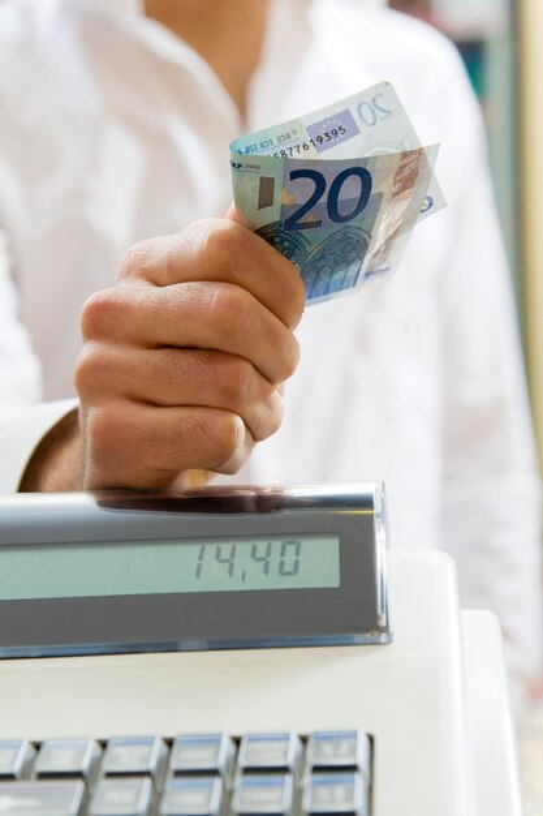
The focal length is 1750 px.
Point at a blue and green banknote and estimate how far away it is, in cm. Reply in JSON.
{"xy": [337, 189], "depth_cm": 54.7}
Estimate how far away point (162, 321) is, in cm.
59.7
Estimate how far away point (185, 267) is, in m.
0.60
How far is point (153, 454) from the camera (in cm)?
59.7
